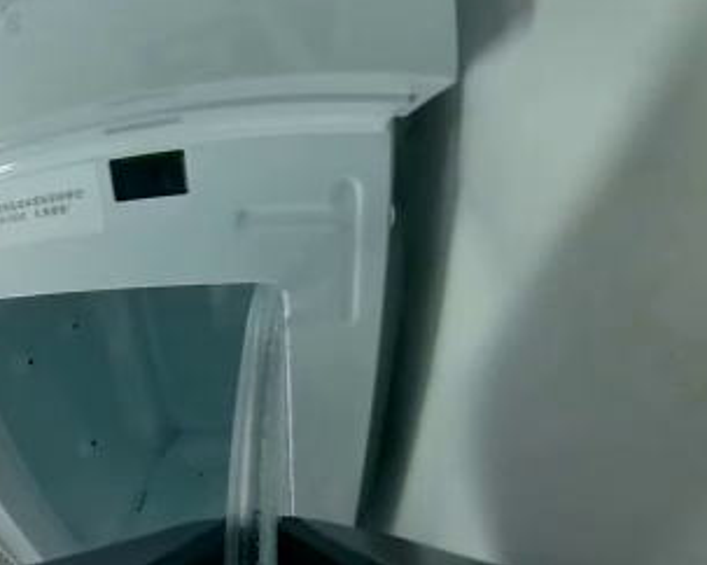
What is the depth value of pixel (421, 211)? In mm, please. 123
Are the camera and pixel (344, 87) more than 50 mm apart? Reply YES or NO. YES
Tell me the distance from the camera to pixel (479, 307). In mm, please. 91
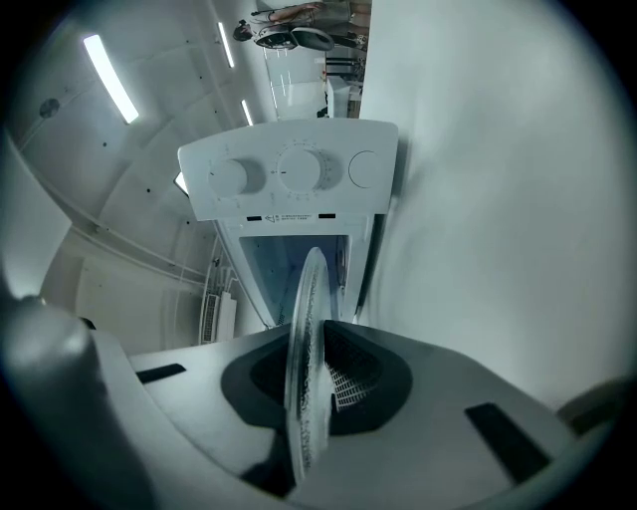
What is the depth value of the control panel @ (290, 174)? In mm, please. 120
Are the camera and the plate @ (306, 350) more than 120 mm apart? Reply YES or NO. NO
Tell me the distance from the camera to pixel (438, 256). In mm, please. 100
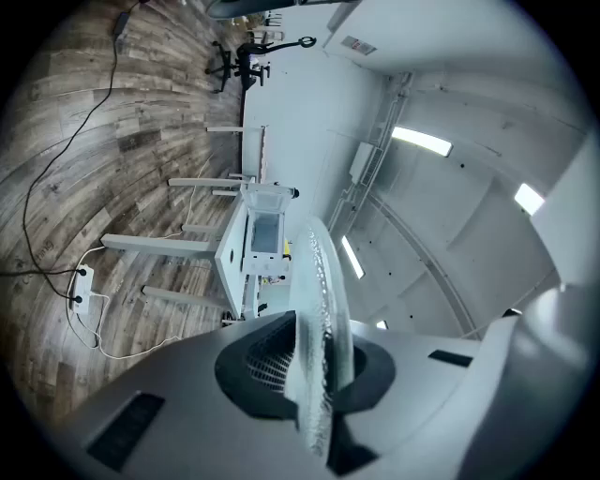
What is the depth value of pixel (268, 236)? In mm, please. 1152
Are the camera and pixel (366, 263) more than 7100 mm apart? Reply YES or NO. NO
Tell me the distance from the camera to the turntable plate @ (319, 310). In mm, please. 78
